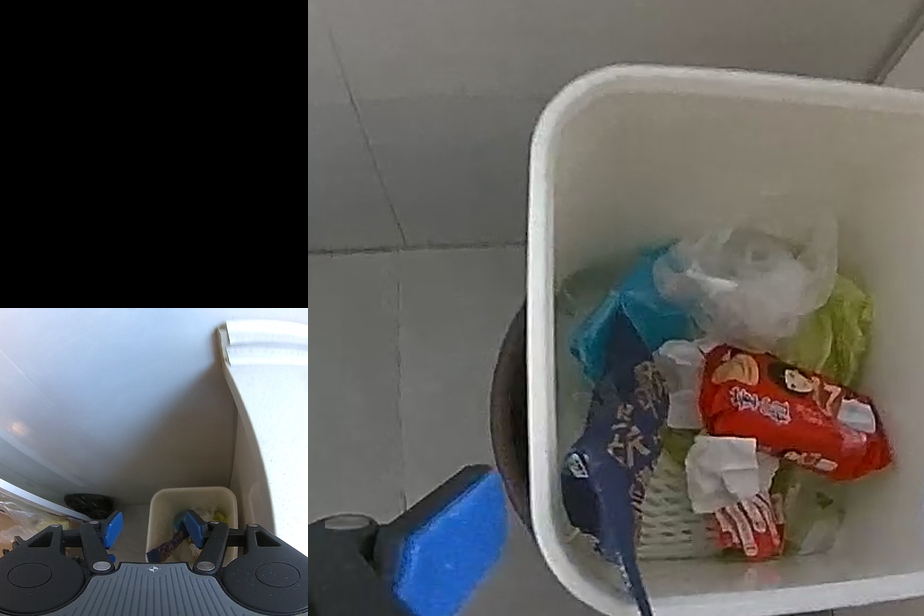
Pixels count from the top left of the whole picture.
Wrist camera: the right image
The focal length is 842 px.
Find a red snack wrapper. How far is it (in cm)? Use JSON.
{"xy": [792, 413], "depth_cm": 40.5}
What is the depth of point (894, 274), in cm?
43.9
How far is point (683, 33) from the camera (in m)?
0.488
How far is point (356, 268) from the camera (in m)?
0.791
